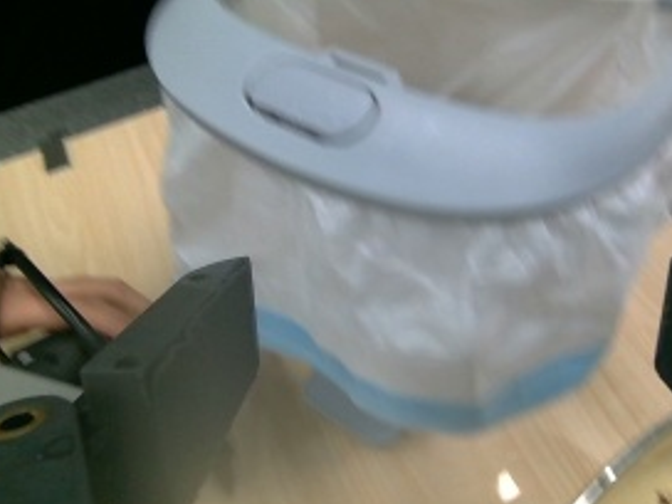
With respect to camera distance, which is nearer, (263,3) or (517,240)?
(517,240)

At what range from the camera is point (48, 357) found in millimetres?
267

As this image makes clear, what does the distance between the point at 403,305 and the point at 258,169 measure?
60 mm

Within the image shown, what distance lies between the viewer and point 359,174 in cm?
14.2

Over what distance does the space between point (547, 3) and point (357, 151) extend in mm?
163

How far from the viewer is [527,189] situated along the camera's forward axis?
0.13 m

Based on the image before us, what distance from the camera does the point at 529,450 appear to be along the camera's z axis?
32.5cm

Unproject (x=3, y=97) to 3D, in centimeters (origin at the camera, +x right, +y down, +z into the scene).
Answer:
(-78.5, -36.9, 139.4)

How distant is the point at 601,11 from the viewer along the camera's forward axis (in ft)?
0.74

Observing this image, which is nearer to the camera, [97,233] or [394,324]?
[394,324]

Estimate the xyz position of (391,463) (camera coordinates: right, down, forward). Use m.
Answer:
(0.035, 0.133, 0.335)

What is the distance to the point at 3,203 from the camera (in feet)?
1.67

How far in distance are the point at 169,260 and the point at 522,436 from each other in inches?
11.71

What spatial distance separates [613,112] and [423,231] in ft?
0.20

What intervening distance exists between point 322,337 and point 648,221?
114 millimetres

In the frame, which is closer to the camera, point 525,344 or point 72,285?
point 525,344

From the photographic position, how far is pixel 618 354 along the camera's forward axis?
0.35 meters

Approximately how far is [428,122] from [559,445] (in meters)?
0.27

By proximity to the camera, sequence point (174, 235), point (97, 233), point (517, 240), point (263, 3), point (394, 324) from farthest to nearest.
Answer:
point (97, 233), point (263, 3), point (174, 235), point (394, 324), point (517, 240)

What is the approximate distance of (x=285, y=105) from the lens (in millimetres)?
157

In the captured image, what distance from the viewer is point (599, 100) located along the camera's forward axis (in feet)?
0.88

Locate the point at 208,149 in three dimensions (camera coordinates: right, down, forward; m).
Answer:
(-0.039, -0.032, 0.173)

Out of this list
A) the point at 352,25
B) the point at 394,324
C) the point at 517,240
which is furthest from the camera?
the point at 352,25
